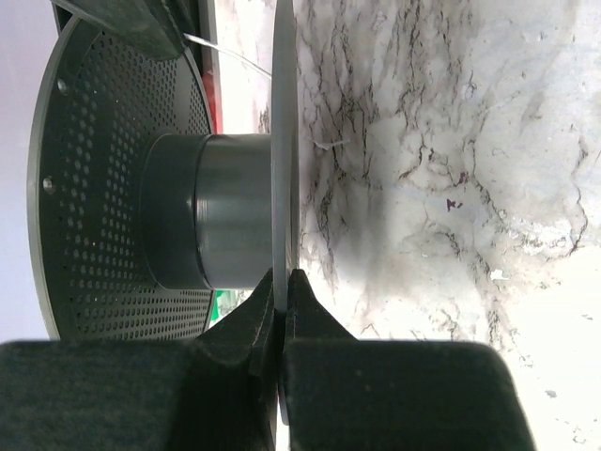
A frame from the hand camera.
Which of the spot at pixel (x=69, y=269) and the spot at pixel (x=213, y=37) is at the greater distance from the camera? Of the spot at pixel (x=69, y=269) and the spot at pixel (x=213, y=37), the more remote from the camera is the spot at pixel (x=213, y=37).
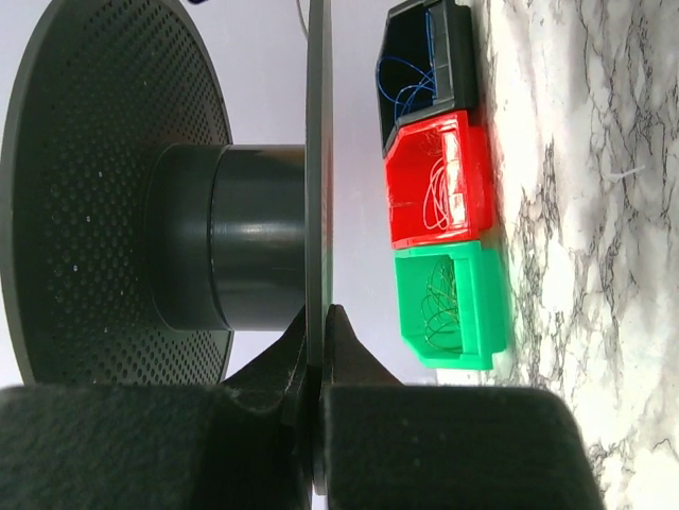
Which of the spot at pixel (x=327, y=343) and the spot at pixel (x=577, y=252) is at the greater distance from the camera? Of the spot at pixel (x=327, y=343) and the spot at pixel (x=577, y=252), the more remote from the camera is the spot at pixel (x=577, y=252).
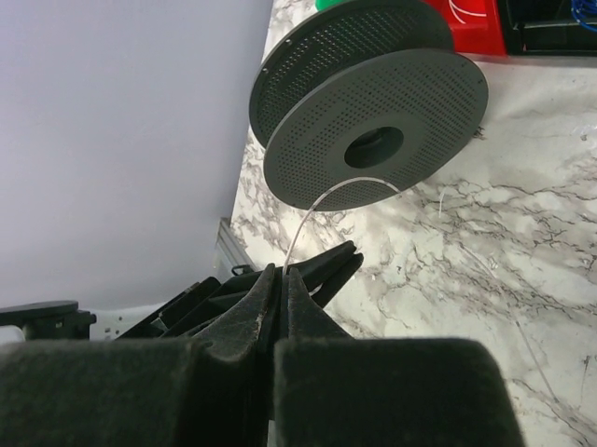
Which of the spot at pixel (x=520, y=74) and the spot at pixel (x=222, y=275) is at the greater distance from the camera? Of the spot at pixel (x=520, y=74) and the spot at pixel (x=222, y=275), the more remote from the camera is the spot at pixel (x=222, y=275).
